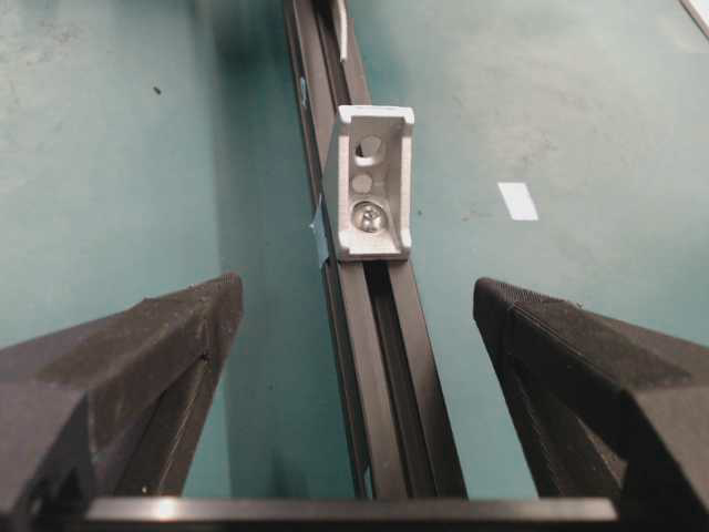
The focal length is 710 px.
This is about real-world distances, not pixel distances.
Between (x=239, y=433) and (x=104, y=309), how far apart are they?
5.3cm

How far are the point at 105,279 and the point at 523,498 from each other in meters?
0.131

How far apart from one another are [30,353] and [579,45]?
0.946 ft

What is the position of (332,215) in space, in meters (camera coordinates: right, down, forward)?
(-0.002, -0.012, 0.179)

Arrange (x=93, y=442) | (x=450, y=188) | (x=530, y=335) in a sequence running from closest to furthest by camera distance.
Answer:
(x=93, y=442), (x=530, y=335), (x=450, y=188)

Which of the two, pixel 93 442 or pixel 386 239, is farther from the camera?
pixel 386 239

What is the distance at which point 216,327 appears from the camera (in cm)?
14.6

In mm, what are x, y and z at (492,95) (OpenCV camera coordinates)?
(61, -67, 287)

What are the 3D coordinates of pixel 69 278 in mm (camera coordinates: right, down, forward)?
(-78, 5, 202)

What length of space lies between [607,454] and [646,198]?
0.162 metres

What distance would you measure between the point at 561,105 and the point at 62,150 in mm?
193

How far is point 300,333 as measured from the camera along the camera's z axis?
203mm

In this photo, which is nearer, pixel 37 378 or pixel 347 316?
pixel 37 378

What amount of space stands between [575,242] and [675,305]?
0.038 m

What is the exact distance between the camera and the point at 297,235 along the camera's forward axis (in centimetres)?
22.5

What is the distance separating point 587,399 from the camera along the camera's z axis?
10.8 centimetres

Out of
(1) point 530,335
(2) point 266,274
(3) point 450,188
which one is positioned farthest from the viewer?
(3) point 450,188

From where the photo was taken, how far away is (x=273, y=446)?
182 mm

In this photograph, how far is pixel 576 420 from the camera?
13.4 centimetres

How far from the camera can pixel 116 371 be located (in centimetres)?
9.7

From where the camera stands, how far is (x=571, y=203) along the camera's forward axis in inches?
10.06

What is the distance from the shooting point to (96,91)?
0.823 feet

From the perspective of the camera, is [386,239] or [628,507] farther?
[386,239]
